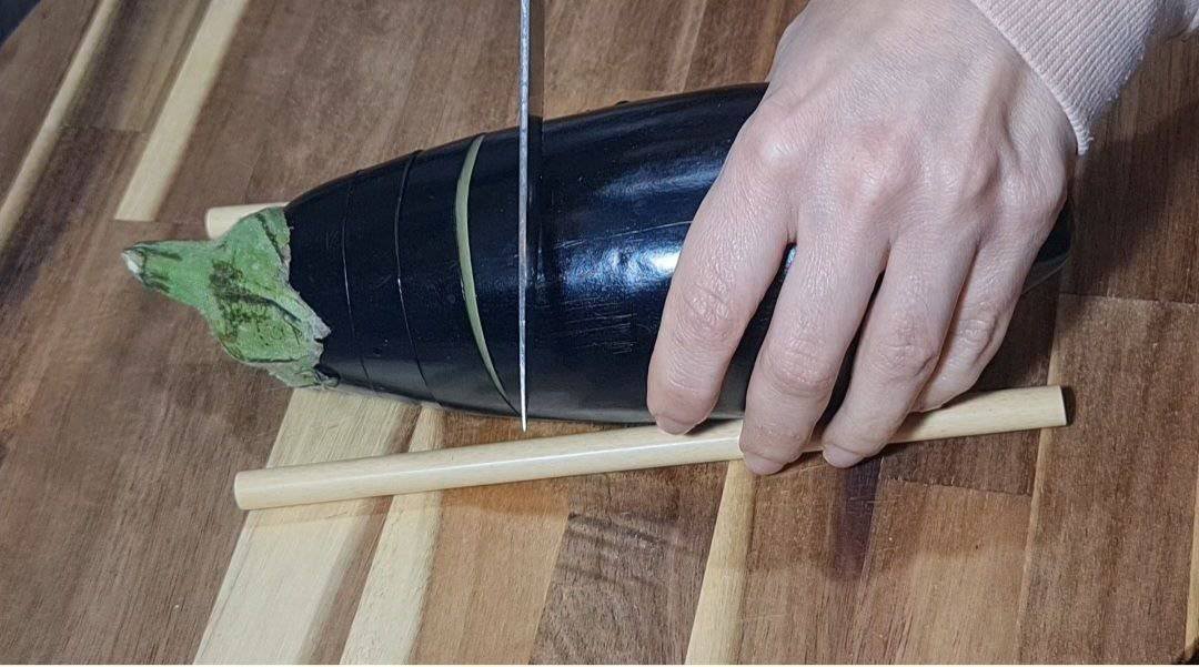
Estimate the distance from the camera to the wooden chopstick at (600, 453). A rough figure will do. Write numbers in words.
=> Five hundred forty millimetres.
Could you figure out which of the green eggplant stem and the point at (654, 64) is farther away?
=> The point at (654, 64).
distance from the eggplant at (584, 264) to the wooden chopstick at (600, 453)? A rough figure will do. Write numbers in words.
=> Fifty-nine millimetres.
